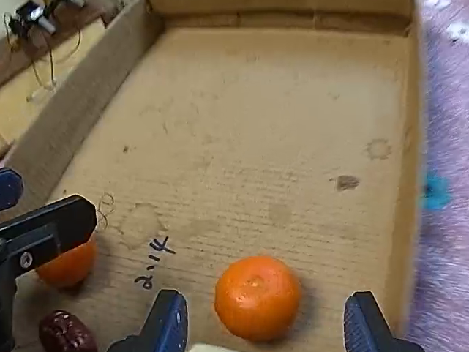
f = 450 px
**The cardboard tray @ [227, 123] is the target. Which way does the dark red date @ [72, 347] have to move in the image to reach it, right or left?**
right

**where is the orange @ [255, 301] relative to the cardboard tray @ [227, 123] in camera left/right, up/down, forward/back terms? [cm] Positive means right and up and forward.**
(+1.8, -7.9, -9.8)

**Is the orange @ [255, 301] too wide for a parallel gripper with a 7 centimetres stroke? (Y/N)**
N

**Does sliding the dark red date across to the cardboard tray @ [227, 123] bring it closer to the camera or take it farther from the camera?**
farther

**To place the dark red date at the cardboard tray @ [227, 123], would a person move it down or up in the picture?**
up

